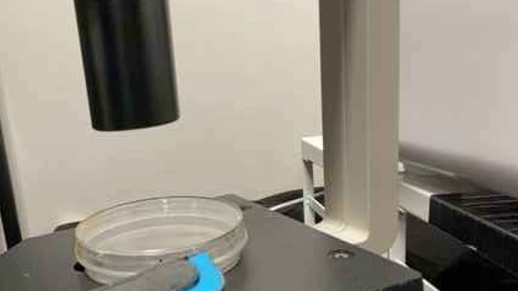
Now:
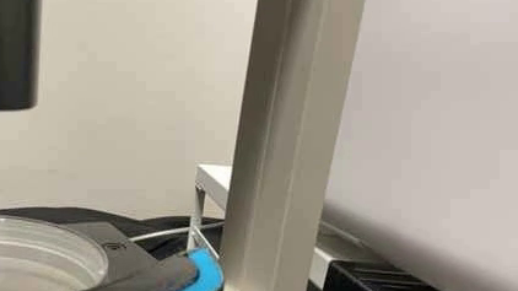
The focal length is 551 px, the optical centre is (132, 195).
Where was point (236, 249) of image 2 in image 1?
[337, 192]
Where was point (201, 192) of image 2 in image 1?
[308, 162]
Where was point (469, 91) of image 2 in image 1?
[511, 34]
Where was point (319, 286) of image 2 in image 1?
[424, 219]
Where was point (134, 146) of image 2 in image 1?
[240, 134]
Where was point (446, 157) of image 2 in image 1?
[504, 90]
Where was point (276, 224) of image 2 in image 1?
[363, 167]
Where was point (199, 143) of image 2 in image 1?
[302, 119]
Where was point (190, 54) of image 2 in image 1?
[279, 39]
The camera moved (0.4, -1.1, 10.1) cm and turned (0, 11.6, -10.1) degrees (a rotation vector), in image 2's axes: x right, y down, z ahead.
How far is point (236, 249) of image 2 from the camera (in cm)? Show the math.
Match in image 1: (337, 192)
Lens distortion: small
With the camera's turn undone = (337, 192) rotated by (0, -11.6, 10.1) degrees = (215, 217)
Parallax in y = 217 − 249 = -32 px
Pixels from centre = 217 − 195 = 22 px
Depth = (focal length × move down − pixels from centre × move ahead) / parallax = (551 × (-1.1) − 22 × 10.1) / (-32) = (-606.1 − 222.2) / (-32) = -828.3 / (-32) = 25.9 cm
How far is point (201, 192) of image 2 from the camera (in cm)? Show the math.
Match in image 1: (308, 162)
Lens distortion: small
With the camera's turn undone = (308, 162) rotated by (0, -11.6, 10.1) degrees = (194, 184)
Parallax in y = 184 − 192 = -8 px, too small to triangulate
Estimated depth ≈ 73.0 cm
